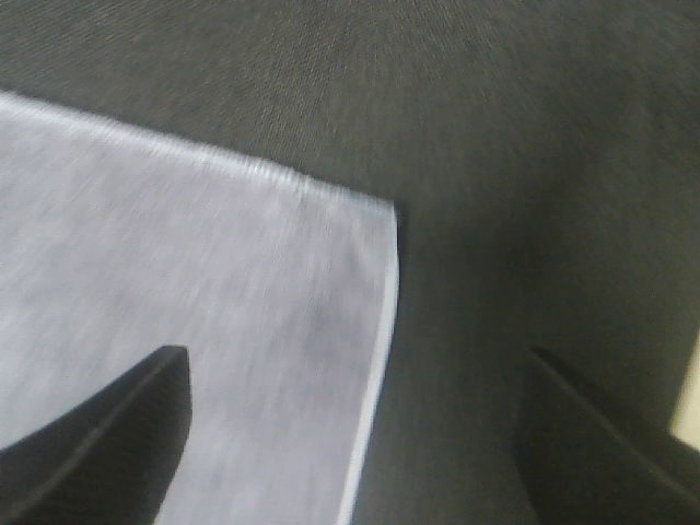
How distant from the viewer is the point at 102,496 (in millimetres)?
80

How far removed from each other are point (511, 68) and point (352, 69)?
7.5cm

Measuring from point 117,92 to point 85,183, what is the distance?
4.1 cm

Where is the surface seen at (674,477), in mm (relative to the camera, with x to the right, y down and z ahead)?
(42, 30, 71)

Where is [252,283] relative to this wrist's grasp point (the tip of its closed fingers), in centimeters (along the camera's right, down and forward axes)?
(-4.2, -1.4, 11.3)

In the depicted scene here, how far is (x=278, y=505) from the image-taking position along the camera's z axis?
226mm

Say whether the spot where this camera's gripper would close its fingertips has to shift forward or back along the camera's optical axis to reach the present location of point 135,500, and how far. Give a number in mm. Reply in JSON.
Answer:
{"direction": "back", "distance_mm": 28}

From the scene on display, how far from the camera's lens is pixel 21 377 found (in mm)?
219

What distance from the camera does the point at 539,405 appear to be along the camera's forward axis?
0.342ft

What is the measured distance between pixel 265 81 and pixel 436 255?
0.357 feet

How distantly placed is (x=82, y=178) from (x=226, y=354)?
0.312 ft

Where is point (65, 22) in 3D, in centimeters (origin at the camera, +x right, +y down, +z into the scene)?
(-12.2, -9.5, 23.7)

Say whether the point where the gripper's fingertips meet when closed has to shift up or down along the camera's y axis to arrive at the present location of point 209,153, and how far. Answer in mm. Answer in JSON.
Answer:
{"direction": "up", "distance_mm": 70}

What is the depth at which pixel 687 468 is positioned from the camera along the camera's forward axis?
73mm

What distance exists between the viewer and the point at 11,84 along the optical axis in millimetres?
231

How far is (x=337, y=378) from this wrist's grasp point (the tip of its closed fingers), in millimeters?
117

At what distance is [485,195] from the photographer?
0.822ft

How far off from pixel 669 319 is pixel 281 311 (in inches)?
7.01

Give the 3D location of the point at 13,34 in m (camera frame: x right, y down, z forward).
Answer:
(-0.142, -0.089, 0.233)

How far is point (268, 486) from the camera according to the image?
0.226m

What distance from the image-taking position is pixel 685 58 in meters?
0.270

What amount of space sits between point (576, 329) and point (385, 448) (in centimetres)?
10.1
